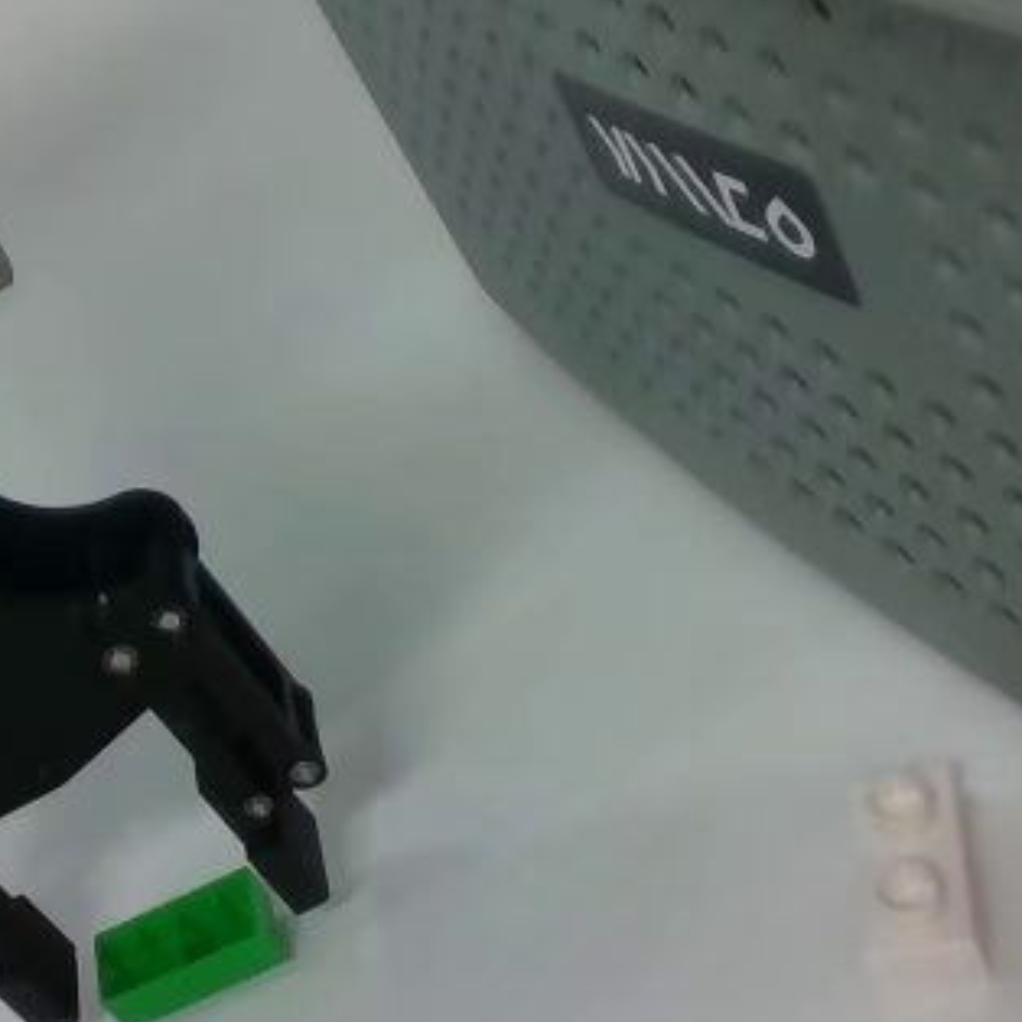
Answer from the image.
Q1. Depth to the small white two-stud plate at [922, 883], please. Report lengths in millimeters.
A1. Approximately 289 millimeters

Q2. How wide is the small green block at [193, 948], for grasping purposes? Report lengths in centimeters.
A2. Approximately 1.8 centimeters

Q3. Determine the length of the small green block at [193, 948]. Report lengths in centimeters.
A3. Approximately 3.6 centimeters

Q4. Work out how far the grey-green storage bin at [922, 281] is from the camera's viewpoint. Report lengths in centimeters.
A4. Approximately 22.7 centimeters

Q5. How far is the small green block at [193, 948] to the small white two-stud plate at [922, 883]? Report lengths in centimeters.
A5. Approximately 12.5 centimeters

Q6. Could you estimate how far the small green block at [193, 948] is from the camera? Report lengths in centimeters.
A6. Approximately 34.7 centimeters

